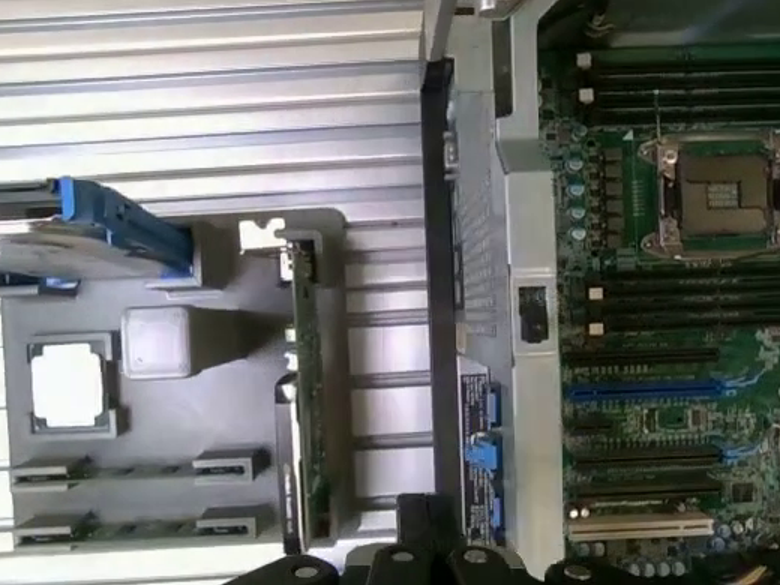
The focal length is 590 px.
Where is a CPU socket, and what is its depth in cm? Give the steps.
Location: (728, 182)
Opposite edges: (719, 132), (719, 257)
Size in the image = 257 − 132 = 125 px
Real size ≈ 7.6 cm
Depth = focal length × real size ÷ size in the image = 590 × 7.6 ÷ 125 = 35.9 cm
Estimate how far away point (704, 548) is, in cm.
35.3
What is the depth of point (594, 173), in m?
0.354
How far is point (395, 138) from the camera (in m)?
0.375
